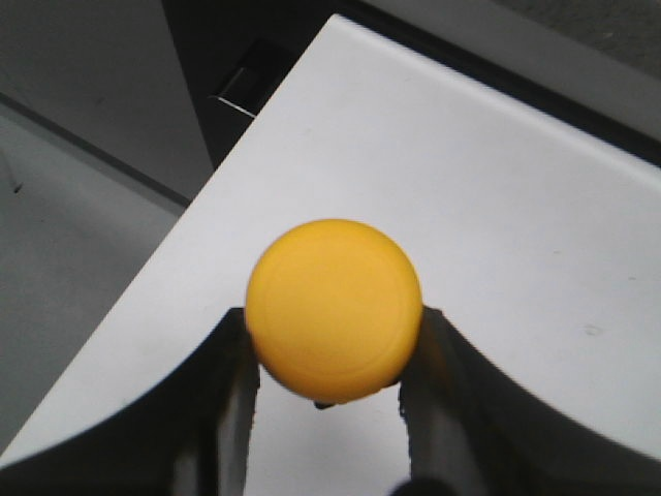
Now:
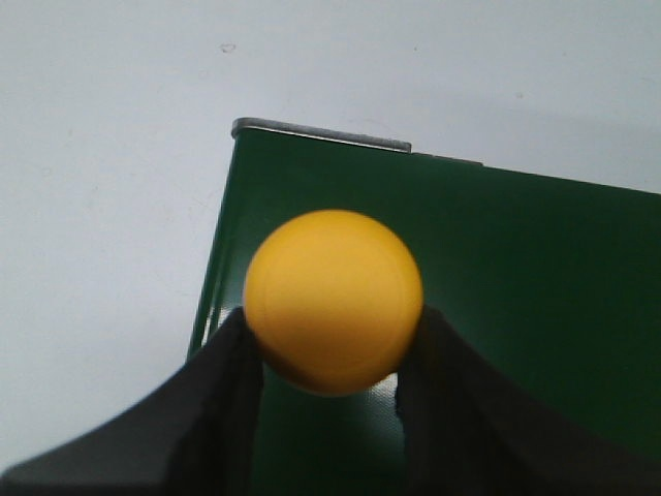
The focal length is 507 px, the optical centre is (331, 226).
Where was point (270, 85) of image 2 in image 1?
[657, 400]
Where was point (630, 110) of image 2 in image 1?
out of view
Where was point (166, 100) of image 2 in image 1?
[539, 381]
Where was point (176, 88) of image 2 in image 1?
[550, 368]
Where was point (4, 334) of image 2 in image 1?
out of view
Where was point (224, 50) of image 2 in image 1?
[607, 336]
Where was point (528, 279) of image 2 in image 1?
out of view
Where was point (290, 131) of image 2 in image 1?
out of view
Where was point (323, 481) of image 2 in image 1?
out of view
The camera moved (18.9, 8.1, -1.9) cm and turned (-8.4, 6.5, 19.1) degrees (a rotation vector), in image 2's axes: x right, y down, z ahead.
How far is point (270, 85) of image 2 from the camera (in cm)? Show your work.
Same point in image 1: (657, 400)
Lens distortion: small
Corrected for the turn = (657, 400) rotated by (8.4, -6.5, -19.1) degrees = (599, 218)
Parallax in x = 599 − 270 = 329 px
Pixels from centre = 599 − 331 = 268 px
Depth = (focal length × move right − pixels from centre × move ahead) ÷ parallax = (507 × 18.9 − 268 × (-1.9)) ÷ 329 = (9582.3 − (-509.2)) ÷ 329 = 10091.5 ÷ 329 = 30.7 cm
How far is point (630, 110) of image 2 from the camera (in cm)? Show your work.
Same point in image 1: out of view, so can't triangulate
Depth ≈ 32.5 cm
